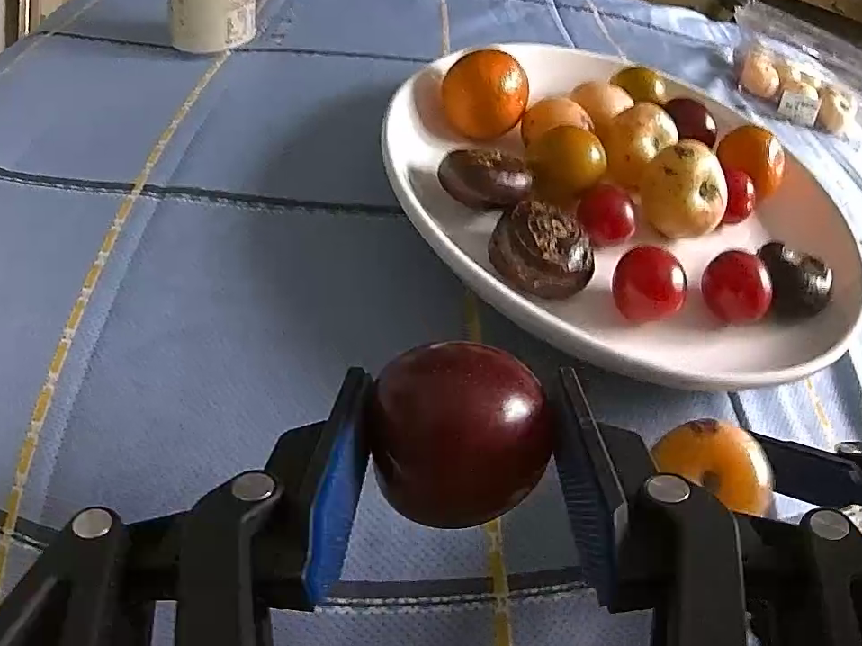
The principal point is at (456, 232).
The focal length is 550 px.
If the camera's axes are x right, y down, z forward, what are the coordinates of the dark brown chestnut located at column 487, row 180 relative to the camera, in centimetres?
(1.0, -2.5, 22.4)
